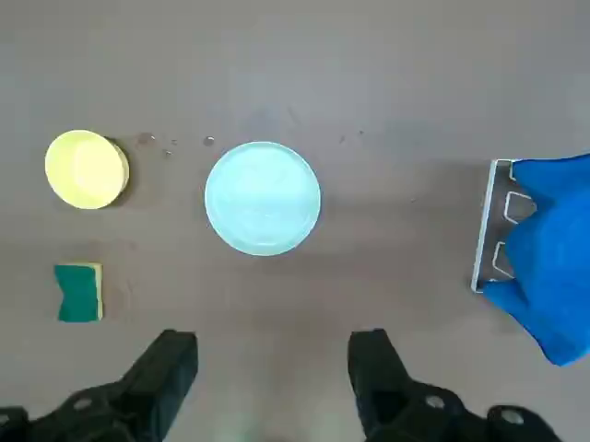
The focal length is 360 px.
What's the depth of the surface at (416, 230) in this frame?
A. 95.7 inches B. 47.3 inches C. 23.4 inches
C
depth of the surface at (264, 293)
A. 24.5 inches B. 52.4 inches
A
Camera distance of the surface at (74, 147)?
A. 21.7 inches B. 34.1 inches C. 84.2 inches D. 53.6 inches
A
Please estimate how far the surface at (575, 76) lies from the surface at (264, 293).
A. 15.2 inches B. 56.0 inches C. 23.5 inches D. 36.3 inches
C
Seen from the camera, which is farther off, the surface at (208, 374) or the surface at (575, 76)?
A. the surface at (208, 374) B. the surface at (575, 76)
A
